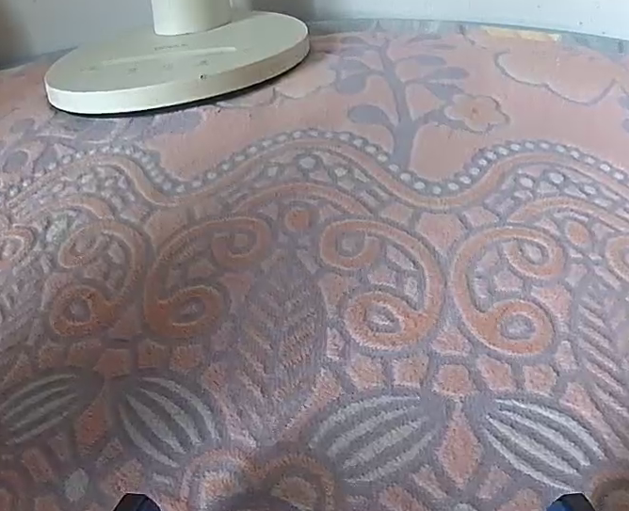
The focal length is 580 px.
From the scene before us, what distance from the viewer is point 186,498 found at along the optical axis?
130mm

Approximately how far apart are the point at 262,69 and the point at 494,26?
0.577 feet

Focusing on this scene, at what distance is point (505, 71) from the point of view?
28.6 centimetres

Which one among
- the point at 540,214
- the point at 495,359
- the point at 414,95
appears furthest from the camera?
the point at 414,95

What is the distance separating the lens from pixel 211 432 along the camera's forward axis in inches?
5.64

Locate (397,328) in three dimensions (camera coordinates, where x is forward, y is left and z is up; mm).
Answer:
(165, -24, -21)

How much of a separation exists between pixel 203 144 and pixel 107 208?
54 millimetres

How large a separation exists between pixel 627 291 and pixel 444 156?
9.3 centimetres

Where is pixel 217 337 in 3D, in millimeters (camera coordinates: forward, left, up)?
(167, 29, -24)

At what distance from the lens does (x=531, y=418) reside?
0.452ft

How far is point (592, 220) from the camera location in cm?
19.6

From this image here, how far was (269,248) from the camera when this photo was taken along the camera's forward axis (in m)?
0.20

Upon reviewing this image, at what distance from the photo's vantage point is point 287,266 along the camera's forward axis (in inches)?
7.37

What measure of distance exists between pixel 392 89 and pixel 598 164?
10.5 centimetres

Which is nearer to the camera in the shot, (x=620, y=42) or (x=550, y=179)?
(x=550, y=179)

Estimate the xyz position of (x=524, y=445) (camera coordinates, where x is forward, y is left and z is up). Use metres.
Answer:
(0.132, -0.052, -0.046)

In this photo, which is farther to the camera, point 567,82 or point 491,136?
point 567,82

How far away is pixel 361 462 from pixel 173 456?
0.05 m

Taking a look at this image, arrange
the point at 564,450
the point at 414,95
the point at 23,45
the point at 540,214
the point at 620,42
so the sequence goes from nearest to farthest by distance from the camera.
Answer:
the point at 564,450 → the point at 540,214 → the point at 414,95 → the point at 620,42 → the point at 23,45

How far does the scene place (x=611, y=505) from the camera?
0.382 ft

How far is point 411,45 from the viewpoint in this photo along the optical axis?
1.067 ft

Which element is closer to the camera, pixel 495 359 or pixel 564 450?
pixel 564 450

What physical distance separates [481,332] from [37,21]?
44.7 cm
